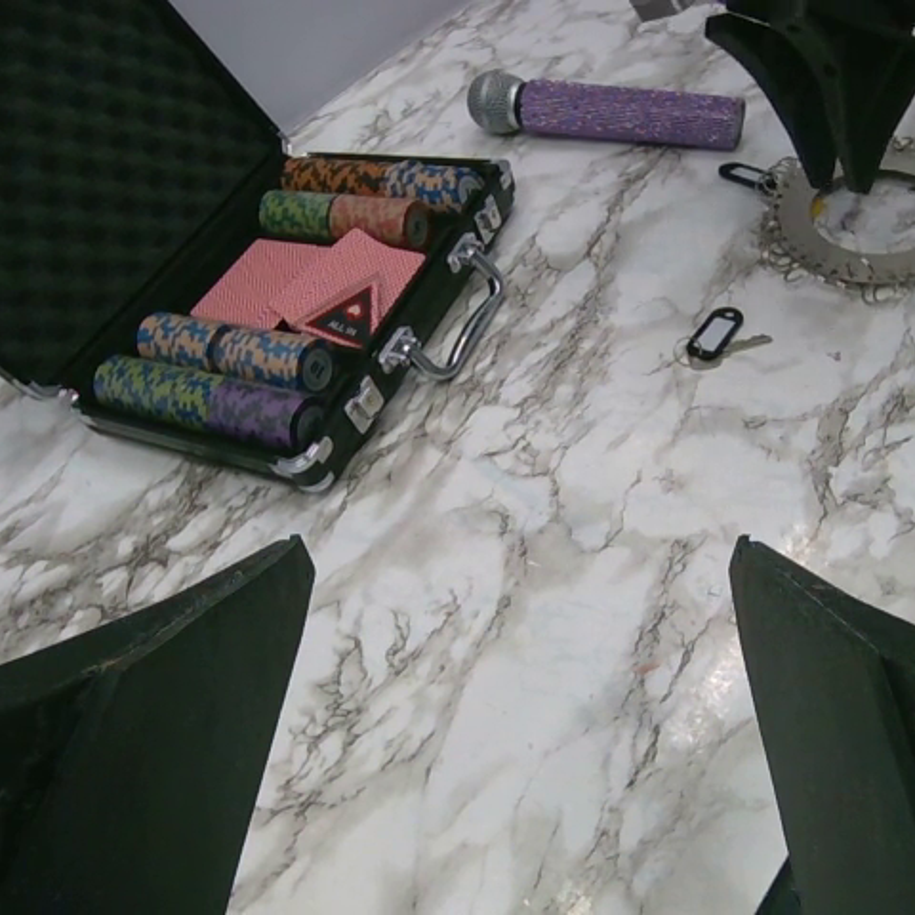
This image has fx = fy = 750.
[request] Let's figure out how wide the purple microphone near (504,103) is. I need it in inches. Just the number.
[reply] 1.5
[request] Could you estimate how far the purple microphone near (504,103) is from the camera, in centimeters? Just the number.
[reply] 62.6
